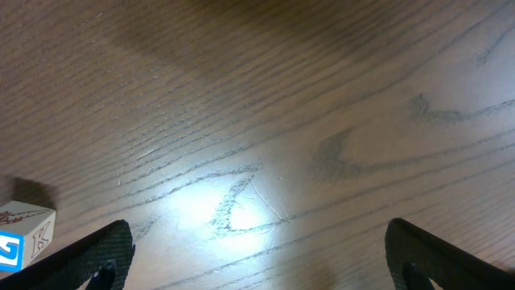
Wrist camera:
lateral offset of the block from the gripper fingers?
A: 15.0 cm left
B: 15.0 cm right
A
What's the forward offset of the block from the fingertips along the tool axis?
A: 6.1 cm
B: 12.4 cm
A
